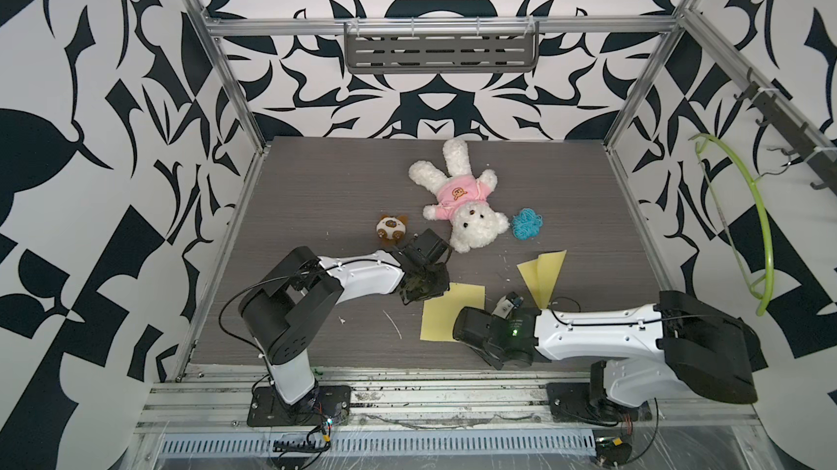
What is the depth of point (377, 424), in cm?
73.4
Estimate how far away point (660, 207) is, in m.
1.034
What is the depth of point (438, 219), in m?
1.014
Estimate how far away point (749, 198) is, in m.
0.691
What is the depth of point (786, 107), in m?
0.666
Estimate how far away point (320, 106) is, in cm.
117.0
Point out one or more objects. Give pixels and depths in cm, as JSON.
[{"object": "white slotted cable duct", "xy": [468, 441], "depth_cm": 71.7}, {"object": "green clothes hanger", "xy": [752, 289], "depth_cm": 68.9}, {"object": "teal yarn bundle", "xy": [526, 225], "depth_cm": 100.0}, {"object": "grey perforated metal shelf", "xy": [408, 46], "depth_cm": 94.7}]
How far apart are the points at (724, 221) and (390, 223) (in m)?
0.747
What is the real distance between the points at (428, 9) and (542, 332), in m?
0.779
